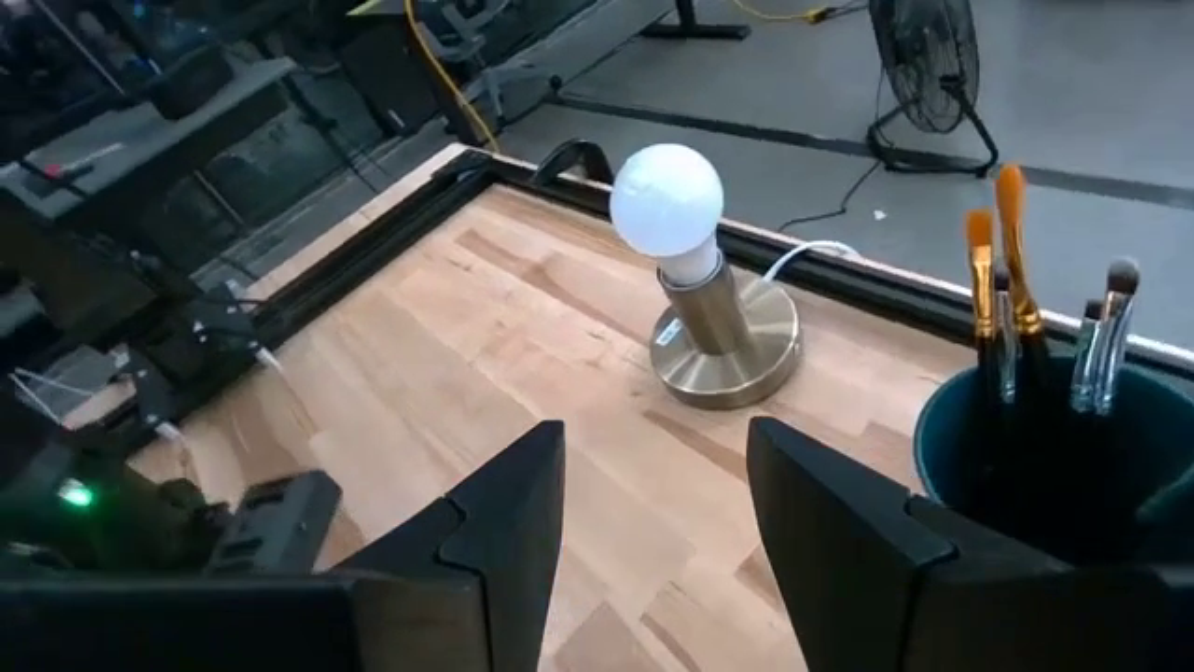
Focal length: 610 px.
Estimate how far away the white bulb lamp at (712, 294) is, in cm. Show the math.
Real span ~ 15.5 cm
Endpoints: (670, 144), (743, 403)
Span in pixels = sqrt((743 - 670)**2 + (403 - 144)**2) = 269 px
Distance from the camera = focal length * real span / span in pixels = 610 * 15.5 / 269 = 35.1 cm
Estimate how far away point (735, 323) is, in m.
0.363
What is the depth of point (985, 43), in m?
2.106
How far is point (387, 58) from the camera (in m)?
3.139
